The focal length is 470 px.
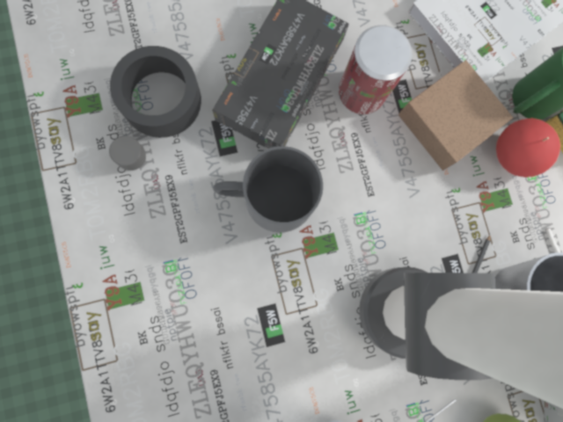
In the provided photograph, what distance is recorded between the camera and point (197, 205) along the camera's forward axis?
2.018 ft

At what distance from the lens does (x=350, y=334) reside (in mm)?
600

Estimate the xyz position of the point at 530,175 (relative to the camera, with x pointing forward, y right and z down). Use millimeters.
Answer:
(598, 322, -46)

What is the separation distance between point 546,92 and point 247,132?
36.9 cm

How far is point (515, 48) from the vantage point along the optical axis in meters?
0.64

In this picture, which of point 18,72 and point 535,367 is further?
point 18,72

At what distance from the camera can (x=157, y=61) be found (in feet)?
1.99

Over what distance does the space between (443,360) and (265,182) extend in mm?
315

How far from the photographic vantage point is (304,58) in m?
0.61

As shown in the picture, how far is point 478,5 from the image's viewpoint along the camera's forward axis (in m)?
0.65

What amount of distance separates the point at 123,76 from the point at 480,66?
0.47 meters

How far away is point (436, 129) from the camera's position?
595 millimetres

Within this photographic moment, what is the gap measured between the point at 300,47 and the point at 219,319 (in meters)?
0.36

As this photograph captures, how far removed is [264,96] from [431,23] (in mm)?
257

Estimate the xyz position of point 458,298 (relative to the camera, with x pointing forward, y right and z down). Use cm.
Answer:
(37.6, 14.3, 7.1)

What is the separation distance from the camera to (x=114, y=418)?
1.886ft

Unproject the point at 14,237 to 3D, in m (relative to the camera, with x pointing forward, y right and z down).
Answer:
(1.218, -0.661, 0.067)

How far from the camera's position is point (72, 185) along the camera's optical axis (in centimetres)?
61.2

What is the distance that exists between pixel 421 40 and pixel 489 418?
507 mm
